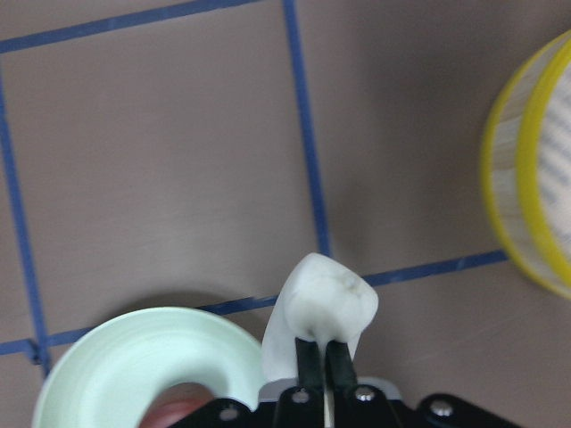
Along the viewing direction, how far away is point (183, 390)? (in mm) ~320 millimetres.
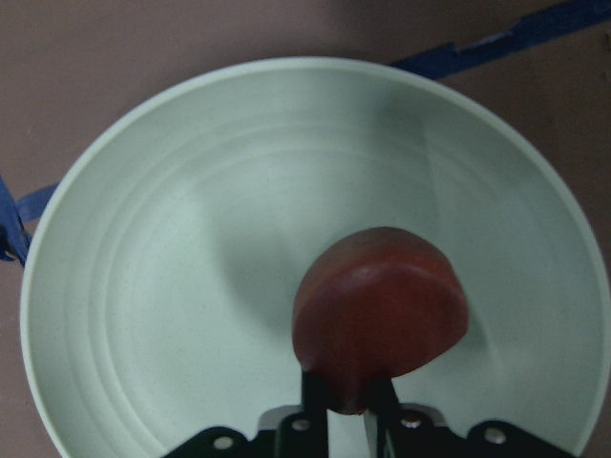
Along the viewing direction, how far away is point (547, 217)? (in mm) ~140 millimetres.
